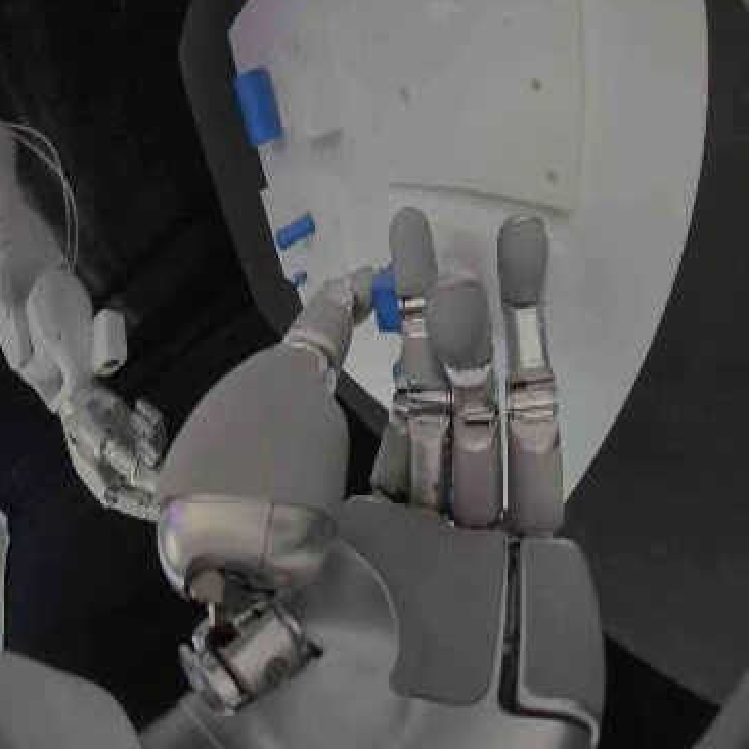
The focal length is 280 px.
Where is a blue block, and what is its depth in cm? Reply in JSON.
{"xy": [254, 93], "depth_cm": 19.4}
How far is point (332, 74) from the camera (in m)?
0.15
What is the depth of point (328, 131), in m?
0.17
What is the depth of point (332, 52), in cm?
14.0
